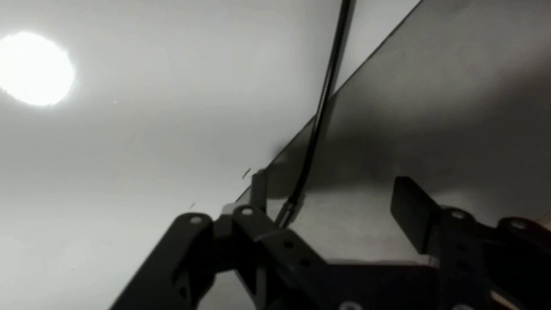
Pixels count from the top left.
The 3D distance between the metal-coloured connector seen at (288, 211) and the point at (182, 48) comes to 0.103 meters.
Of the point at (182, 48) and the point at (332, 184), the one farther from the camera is the point at (332, 184).
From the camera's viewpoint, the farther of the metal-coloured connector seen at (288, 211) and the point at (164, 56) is the metal-coloured connector seen at (288, 211).
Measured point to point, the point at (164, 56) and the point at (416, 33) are 0.119 meters apart.
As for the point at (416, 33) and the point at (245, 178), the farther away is the point at (245, 178).
